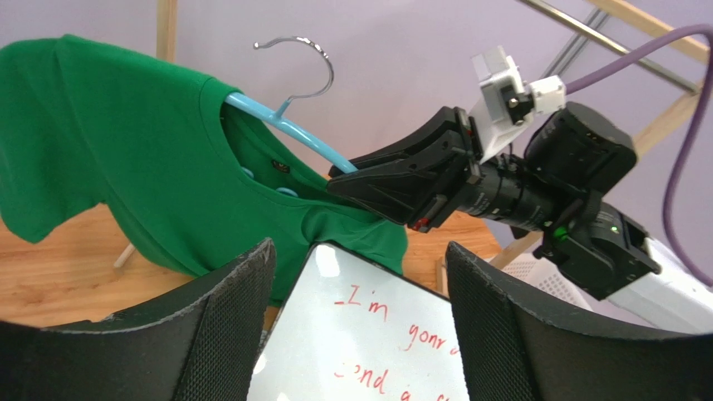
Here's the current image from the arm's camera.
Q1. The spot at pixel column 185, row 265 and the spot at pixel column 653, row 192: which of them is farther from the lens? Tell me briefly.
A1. The spot at pixel column 653, row 192 lies farther out.

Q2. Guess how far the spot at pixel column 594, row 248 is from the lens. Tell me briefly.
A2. The depth is 294 mm.

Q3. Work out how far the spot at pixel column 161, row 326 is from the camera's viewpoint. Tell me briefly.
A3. It's 67 mm away.

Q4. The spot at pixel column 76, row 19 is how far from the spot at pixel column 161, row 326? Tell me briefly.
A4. Roughly 641 mm in a straight line.

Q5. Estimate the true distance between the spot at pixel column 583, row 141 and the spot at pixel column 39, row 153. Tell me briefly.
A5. Just about 434 mm.

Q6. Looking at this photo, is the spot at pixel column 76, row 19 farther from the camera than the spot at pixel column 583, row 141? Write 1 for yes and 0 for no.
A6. 1

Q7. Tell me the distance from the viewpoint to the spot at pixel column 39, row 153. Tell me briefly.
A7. That's 300 mm.

